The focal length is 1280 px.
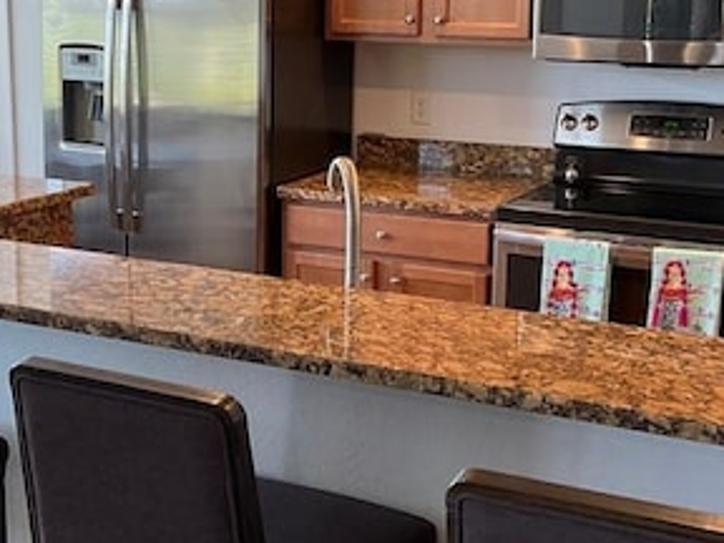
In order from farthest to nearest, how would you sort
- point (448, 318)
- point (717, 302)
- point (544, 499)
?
point (717, 302)
point (448, 318)
point (544, 499)

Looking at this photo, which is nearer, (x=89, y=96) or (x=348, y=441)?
(x=348, y=441)

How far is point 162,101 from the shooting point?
13.7 ft

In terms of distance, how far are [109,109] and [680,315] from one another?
1.97 metres

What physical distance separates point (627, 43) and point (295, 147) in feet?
3.71

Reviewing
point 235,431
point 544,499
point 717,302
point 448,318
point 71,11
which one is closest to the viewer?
point 544,499

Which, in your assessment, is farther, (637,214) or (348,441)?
(637,214)

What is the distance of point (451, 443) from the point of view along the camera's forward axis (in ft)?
6.39

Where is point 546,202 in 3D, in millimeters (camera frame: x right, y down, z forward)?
(566, -214, 3965)

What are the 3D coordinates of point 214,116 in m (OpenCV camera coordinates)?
(-0.48, -0.50, 4.11)

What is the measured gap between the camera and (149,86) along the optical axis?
164 inches

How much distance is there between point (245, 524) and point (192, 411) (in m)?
0.16

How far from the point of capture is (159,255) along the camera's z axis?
4.33 m

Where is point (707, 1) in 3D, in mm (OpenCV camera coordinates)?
(985, -773, 3691)

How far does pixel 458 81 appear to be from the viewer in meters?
4.46

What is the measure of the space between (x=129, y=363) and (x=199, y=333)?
0.35 meters

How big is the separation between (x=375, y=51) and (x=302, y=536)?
2.98 metres

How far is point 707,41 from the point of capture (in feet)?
12.1

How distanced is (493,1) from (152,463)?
2776mm

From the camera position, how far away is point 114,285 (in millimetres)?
2118

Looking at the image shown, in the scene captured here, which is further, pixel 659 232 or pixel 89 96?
pixel 89 96

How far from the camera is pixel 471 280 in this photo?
13.0ft

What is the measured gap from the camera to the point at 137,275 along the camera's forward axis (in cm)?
220
